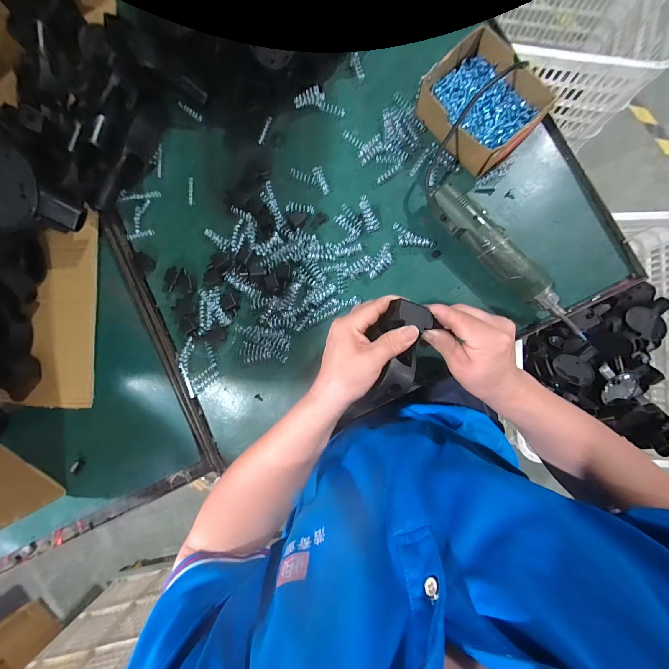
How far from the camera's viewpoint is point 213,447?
0.417 metres

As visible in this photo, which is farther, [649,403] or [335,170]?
[649,403]

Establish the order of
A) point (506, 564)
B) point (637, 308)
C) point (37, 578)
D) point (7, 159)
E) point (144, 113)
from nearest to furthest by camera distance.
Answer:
point (506, 564), point (7, 159), point (144, 113), point (637, 308), point (37, 578)

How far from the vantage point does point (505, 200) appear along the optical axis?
404 mm

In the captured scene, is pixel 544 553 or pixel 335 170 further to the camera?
pixel 335 170

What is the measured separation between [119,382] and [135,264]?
0.177m

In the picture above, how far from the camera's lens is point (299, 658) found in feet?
0.557

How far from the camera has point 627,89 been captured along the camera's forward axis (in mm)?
703

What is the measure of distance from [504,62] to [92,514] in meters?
0.845

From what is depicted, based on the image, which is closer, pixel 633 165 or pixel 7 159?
pixel 7 159

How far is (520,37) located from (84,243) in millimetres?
1489

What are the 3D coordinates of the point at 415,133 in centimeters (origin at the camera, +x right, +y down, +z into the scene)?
(11.6, -28.7, 41.5)

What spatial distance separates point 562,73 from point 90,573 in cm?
229.9

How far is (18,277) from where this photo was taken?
1.311 feet

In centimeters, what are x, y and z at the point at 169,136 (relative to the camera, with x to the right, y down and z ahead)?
(-25.4, -30.5, 44.5)

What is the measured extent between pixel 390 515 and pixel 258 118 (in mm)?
537

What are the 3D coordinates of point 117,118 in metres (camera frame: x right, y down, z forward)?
(-0.289, -0.288, 0.386)

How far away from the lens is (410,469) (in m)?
0.301

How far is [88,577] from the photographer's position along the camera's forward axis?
119.1cm

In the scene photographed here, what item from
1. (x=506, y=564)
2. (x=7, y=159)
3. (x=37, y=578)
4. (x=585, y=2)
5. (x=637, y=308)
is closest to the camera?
(x=506, y=564)

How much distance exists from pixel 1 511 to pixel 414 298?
0.605 m

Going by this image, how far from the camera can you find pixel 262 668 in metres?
0.170

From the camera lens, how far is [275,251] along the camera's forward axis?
1.371 ft
